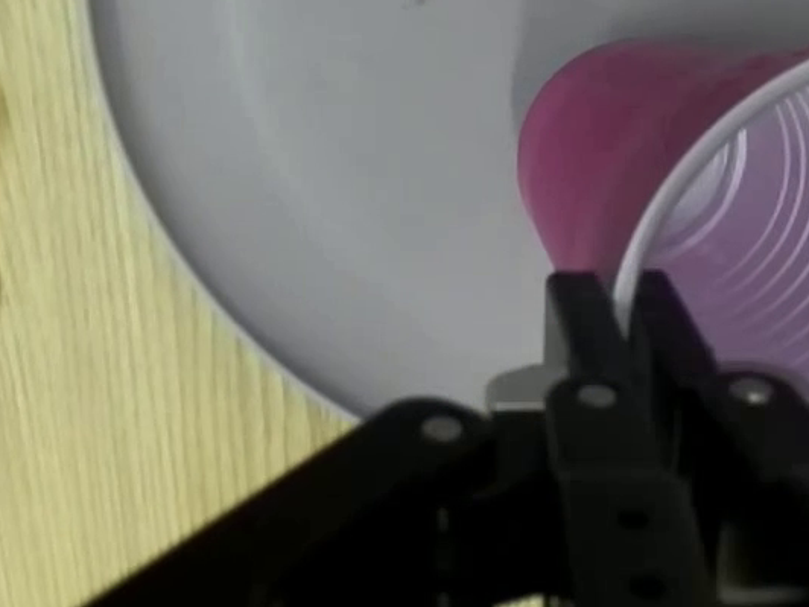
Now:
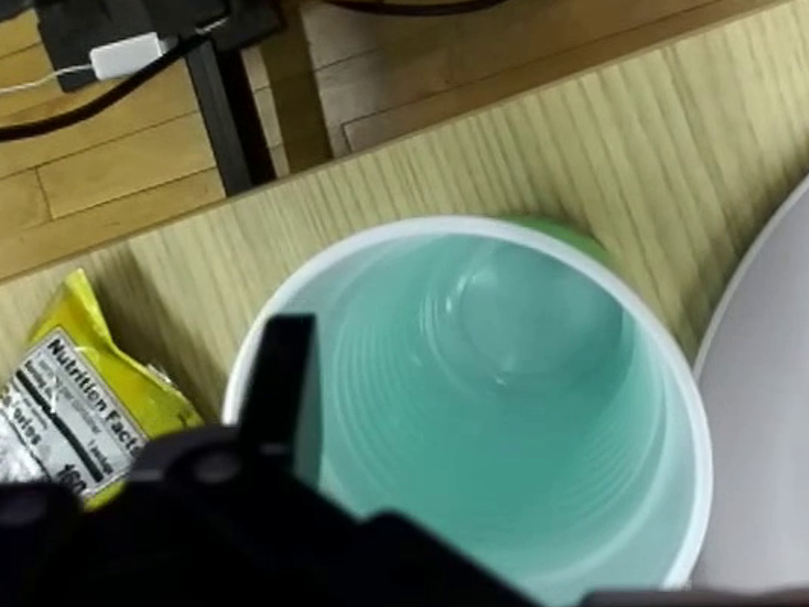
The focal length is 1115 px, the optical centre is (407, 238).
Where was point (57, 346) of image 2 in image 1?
out of view
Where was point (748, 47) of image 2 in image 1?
out of view
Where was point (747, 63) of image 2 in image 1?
out of view
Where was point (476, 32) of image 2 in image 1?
out of view
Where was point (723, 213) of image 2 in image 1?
out of view
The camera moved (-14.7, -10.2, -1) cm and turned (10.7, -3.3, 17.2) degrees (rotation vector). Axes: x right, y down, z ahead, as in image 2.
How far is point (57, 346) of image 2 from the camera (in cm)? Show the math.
Same point in image 1: out of view, so can't triangulate
Estimated depth ≈ 33.6 cm
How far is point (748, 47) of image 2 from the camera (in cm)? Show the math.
Same point in image 1: out of view, so can't triangulate
Estimated depth ≈ 30.4 cm
